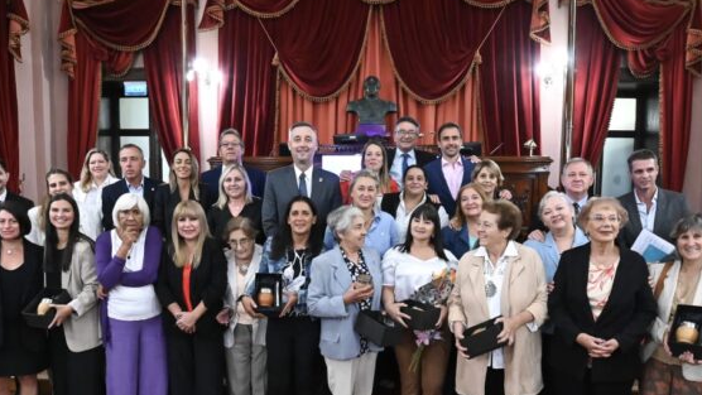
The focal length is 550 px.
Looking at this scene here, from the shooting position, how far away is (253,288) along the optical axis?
295 cm

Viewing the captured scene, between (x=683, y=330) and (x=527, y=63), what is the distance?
5709 mm

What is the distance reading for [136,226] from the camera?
3.04m

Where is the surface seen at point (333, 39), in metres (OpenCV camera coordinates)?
(-0.22, -2.11, 7.52)

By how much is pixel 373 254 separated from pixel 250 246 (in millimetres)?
707

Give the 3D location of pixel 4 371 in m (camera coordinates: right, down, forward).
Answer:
(-1.90, 0.96, 3.03)

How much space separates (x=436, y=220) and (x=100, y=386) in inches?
85.3

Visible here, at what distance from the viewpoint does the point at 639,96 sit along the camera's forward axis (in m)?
7.99

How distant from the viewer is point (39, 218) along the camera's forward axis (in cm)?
309

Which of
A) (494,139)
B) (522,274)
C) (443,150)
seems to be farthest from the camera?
(494,139)

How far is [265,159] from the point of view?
5.61m

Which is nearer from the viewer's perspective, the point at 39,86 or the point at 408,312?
the point at 408,312

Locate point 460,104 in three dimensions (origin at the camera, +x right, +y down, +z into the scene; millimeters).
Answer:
(1487, -1262, 7541)

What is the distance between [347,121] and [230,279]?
15.8 ft

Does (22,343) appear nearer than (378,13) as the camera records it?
Yes

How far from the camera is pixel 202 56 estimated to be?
778cm

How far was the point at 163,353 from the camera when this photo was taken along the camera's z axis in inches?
124

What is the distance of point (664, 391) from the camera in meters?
2.55

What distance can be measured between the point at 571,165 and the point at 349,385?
180 cm

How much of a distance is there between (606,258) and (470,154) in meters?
2.63

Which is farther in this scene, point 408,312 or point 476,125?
point 476,125

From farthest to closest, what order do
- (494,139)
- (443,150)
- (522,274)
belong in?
(494,139) > (443,150) > (522,274)

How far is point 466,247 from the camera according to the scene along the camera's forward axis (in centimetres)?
315
